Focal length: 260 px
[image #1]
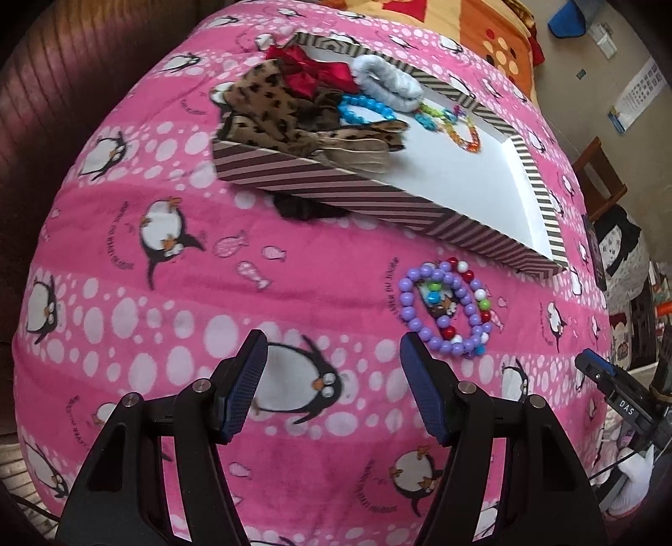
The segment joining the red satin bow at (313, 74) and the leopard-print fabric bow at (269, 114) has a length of 10.6 centimetres.
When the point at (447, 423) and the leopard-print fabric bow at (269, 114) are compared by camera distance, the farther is the leopard-print fabric bow at (269, 114).
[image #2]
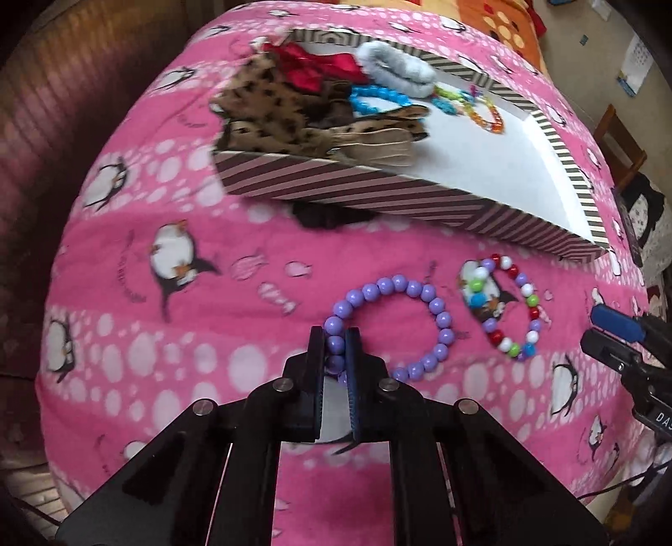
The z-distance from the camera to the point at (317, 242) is 14.5 centimetres.
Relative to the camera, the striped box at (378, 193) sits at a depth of 12.9 centimetres.
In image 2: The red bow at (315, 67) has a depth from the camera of 16.2 centimetres.
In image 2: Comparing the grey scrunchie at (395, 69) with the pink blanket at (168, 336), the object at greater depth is the grey scrunchie.
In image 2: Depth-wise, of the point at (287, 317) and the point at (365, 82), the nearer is the point at (287, 317).
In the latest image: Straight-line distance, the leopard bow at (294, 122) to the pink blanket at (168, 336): 13.4 centimetres.
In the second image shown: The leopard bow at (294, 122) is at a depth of 12.1 centimetres.
